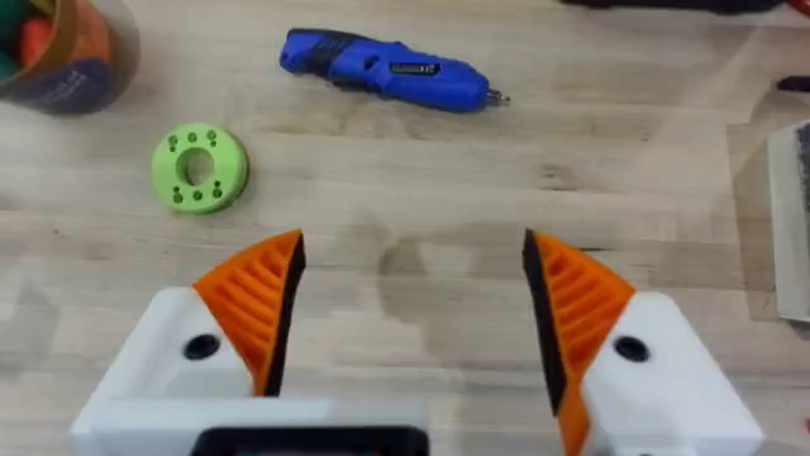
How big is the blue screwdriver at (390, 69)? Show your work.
Physical size ≈ 22.0 cm
Opposite edges: (283, 47), (500, 92)
Apparent size = √((500 - 283)² + (92 - 47)²) = 222 px
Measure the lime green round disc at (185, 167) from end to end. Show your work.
Physical size ≈ 9.1 cm
Opposite edges: (152, 167), (247, 167)
Apparent size = 247 - 152 = 95 px
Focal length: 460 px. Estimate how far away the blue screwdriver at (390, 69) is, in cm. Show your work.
Distance from the camera = focal length · physical size / apparent size = 460 · 22.0 / 222 = 45.6 cm
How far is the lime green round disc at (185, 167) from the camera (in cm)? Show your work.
Distance from the camera = focal length · physical size / apparent size = 460 · 9.1 / 95 = 44.1 cm
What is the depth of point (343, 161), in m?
0.47
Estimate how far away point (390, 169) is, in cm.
47.3
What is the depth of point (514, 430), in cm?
45.4
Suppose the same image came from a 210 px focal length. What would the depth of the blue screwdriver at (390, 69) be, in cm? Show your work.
Distance from the camera = focal length · physical size / apparent size = 210 · 22.0 / 222 = 20.8 cm
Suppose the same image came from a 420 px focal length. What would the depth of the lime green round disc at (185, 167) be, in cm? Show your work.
Distance from the camera = focal length · physical size / apparent size = 420 · 9.1 / 95 = 40.2 cm
